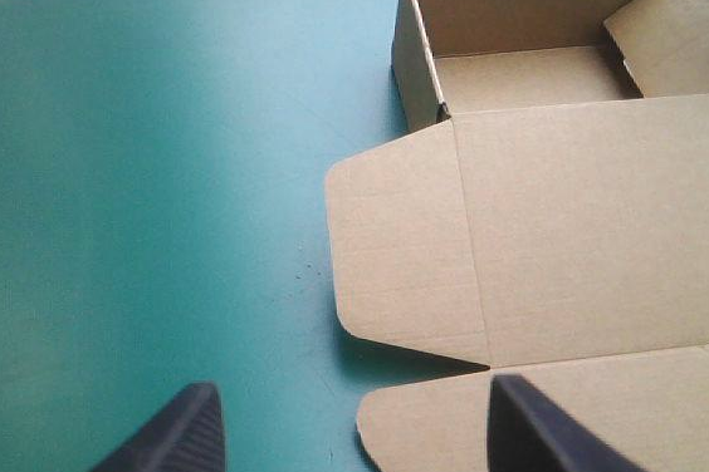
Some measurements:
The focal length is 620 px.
Q1. How far should the hand move laterally to line up with the box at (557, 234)? Report lengths in centimetres. Answer in JSON. Count right as positive.
A1. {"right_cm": 13.2}

Q2. What advance is still needed to bring the fingertips level with the box? Report lengths in centimetres. Answer in JSON.
A2. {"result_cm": 27.2}

